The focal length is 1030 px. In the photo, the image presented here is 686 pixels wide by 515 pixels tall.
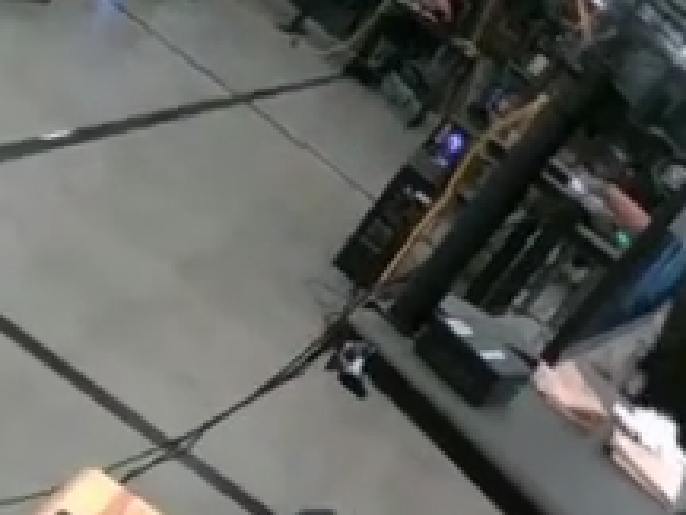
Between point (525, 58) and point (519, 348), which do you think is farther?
point (525, 58)

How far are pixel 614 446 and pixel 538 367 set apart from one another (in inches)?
5.76

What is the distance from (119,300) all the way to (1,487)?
3.405 feet

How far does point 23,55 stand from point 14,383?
228.4 centimetres

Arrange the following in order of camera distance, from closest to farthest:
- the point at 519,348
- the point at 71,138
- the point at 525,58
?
the point at 519,348, the point at 71,138, the point at 525,58

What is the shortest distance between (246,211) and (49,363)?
73.49 inches

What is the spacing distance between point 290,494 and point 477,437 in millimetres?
1658

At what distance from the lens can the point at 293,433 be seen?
2.974 m

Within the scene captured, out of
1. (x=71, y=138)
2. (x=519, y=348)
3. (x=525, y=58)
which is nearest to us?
(x=519, y=348)

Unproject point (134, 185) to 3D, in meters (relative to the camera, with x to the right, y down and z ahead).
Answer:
(-0.770, -0.257, 3.958)

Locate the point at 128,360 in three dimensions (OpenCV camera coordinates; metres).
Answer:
(-0.584, 0.288, 2.858)

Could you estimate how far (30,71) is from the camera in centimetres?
432.7

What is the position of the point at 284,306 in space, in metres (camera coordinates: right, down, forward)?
(-0.213, 0.189, 3.848)

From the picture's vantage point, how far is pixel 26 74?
4.269 m

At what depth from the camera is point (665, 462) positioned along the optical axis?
1.382 meters

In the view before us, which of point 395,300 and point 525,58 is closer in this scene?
point 395,300

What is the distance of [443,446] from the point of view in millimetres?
1154

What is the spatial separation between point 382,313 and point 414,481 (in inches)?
76.95

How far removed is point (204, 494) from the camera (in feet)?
8.288

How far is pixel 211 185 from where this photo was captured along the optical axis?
174.13 inches

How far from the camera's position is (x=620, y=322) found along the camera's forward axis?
109.7 cm

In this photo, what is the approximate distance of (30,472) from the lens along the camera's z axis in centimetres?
224.4
